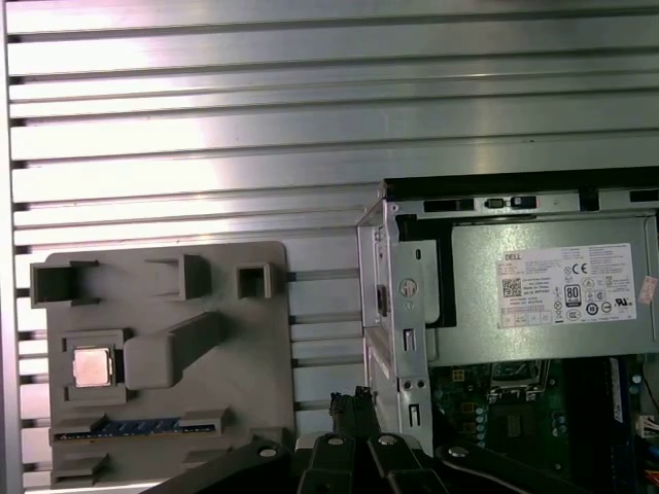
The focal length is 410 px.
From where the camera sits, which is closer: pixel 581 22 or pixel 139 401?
pixel 139 401

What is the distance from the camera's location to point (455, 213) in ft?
0.701

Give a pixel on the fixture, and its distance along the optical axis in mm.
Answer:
(248,391), 368 mm

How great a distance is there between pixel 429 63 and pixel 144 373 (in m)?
0.357

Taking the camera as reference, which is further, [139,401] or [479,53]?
[479,53]

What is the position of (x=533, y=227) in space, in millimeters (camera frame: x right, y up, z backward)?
(112, 13, -223)

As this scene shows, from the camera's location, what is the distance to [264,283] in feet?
1.191

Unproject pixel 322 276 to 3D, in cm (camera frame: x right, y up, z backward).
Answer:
(-0.7, -2.3, -37.9)

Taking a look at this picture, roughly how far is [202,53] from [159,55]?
1.62 inches

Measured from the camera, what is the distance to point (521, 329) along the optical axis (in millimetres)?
222

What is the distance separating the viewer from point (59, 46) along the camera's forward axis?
382mm

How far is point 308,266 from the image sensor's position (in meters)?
0.379

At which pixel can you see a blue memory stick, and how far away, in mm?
[139, 426], 350 mm

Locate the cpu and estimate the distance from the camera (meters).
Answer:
[94,366], 0.352 meters

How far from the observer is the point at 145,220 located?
1.240 feet

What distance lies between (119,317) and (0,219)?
0.146 m

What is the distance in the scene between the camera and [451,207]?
0.701 feet

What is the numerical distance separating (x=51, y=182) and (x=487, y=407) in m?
0.448

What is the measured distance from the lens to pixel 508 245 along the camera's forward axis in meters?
0.222
